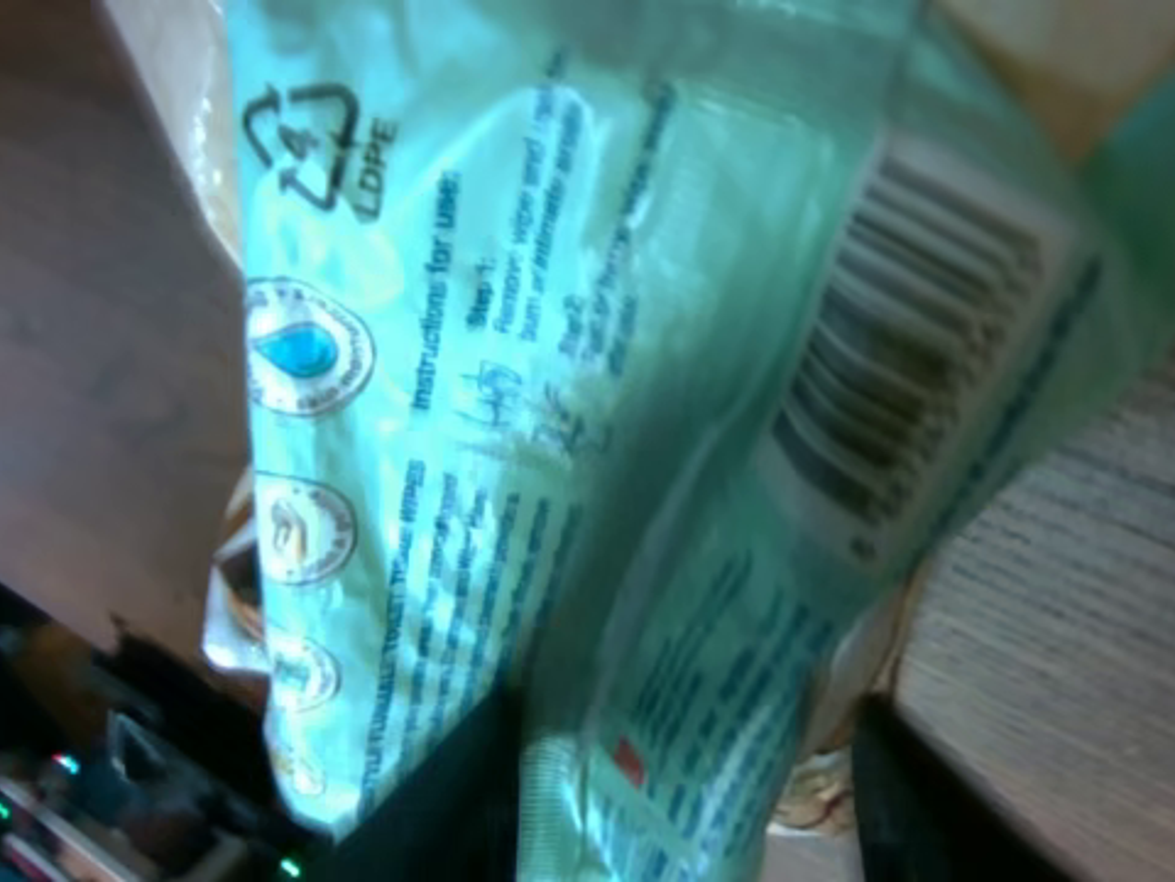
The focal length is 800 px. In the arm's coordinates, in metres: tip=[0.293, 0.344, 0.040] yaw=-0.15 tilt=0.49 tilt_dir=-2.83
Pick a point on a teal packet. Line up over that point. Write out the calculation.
Teal packet: pixel (698, 290)
Spot straight below the gripper: (708, 728)
Error right in the image ≈ 0.000 m
Error up in the image ≈ 0.057 m
Image right, in the arm's axes = (cos(yaw), sin(yaw)) = (cos(-0.15), sin(-0.15)) = (0.989, -0.149)
Image up, in the arm's axes = (-sin(yaw), cos(yaw)) = (0.149, 0.989)
Move = error right × image right + error up × image up = 0.000 × (0.989, -0.149) + 0.057 × (0.149, 0.989) = (0.008, 0.056) m
New position = tip + move = (0.293, 0.344) + (0.008, 0.056) = (0.301, 0.400) m
Distance to move = √(0.008² + 0.056²) = 0.057 m
Already lined up (within 0.02 m)? 0.057 ≥ 0.02, so no
